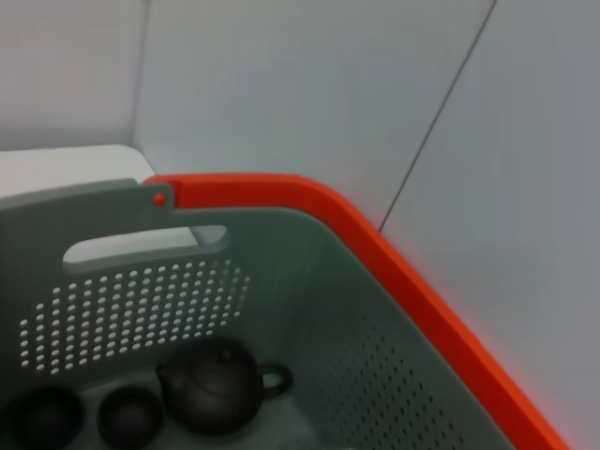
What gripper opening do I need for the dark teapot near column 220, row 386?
Around 7.2 centimetres.
